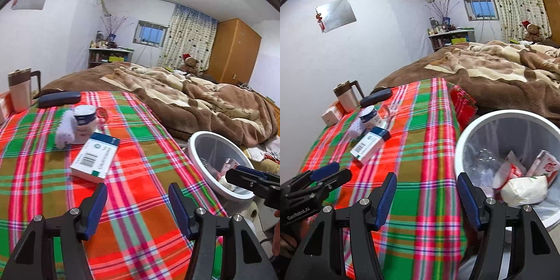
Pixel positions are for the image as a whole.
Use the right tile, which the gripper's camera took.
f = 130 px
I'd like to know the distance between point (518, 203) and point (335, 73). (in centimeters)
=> I'd say 140.0 centimeters.
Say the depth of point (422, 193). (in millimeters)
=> Somewhere near 186 millimeters.
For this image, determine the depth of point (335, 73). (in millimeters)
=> That's 921 millimeters.
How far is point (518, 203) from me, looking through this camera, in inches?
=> The camera is 5.9 inches from point (518, 203).
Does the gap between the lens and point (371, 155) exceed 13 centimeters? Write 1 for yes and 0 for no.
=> 1
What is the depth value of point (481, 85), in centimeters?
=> That's 42.7 centimeters.
